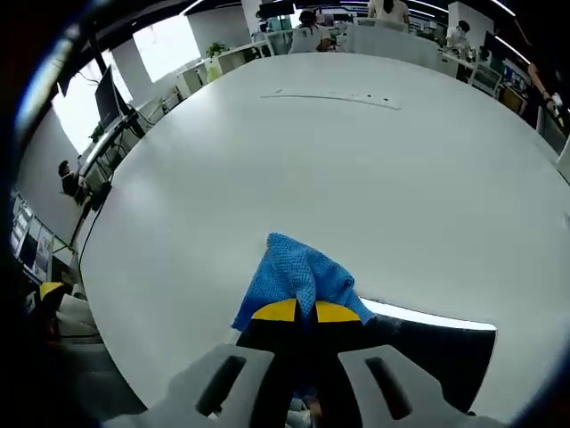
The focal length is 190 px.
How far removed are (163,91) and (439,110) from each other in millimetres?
5157

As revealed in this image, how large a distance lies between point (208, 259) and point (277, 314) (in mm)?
112

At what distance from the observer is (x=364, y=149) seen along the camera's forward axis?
21.5 centimetres

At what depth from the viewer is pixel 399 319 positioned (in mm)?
109

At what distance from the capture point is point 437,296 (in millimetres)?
113

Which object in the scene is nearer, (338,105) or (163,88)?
(338,105)

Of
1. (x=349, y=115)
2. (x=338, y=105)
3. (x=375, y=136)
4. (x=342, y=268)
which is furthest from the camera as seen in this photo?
(x=338, y=105)

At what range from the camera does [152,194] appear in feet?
0.81

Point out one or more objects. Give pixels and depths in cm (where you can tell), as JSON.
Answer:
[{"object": "thin strip", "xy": [329, 96], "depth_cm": 31.3}, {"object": "dark mirror", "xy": [427, 352]}, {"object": "cloth", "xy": [298, 276], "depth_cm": 10.8}]

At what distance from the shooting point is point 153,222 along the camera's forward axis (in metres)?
0.21

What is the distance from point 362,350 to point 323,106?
13.64 inches

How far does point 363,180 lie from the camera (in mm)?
188

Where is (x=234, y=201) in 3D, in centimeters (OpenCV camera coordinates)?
(-6.8, -1.7, 20.2)

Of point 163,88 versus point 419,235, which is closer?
point 419,235

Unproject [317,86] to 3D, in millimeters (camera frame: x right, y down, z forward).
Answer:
(52, -305, 358)

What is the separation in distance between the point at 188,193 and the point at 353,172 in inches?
8.43

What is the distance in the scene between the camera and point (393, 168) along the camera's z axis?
19.2 cm

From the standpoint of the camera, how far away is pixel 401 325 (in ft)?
0.35
